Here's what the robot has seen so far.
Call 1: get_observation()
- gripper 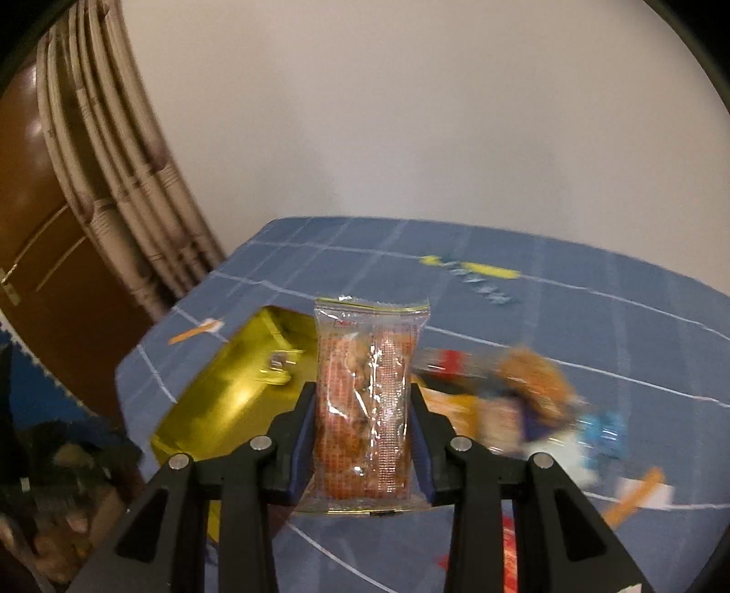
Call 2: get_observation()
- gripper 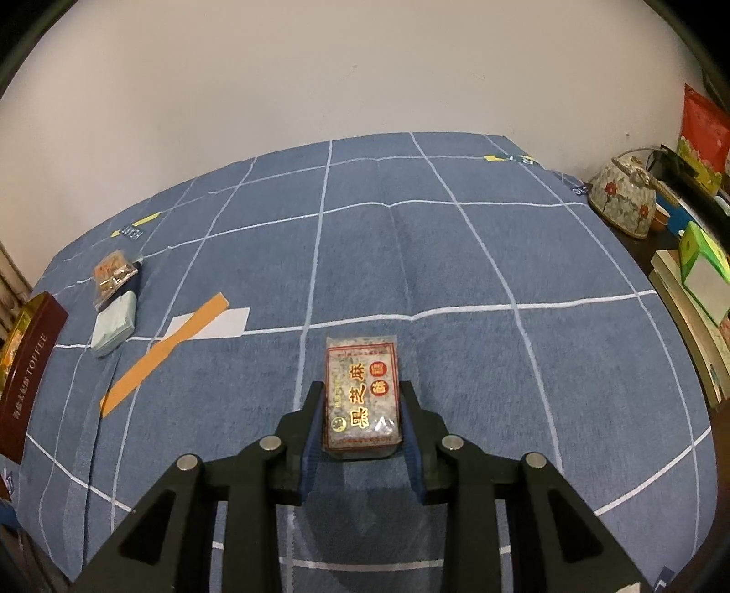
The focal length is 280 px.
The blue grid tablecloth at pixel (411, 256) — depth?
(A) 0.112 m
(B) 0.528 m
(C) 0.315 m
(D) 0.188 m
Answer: D
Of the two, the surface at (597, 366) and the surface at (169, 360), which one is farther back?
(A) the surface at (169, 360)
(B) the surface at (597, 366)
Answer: A
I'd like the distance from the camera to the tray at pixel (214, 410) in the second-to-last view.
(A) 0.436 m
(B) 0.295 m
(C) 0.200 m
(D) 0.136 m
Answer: B
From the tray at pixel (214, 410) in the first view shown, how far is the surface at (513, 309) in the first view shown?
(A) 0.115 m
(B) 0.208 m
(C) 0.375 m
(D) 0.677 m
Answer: C
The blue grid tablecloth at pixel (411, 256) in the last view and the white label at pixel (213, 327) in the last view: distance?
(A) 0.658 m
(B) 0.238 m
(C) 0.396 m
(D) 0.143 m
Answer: D
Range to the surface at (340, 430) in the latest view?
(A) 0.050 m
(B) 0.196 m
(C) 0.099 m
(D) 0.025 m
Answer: C
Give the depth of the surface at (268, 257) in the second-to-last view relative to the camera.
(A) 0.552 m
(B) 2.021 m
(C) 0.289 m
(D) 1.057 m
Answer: A
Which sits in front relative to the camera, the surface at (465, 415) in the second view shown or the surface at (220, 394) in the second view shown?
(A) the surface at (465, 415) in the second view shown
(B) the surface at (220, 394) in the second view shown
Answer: A
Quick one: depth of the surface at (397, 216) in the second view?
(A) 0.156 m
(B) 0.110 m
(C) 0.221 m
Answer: C
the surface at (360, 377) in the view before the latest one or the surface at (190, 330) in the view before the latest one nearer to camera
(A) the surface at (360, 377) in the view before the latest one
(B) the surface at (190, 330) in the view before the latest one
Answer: A
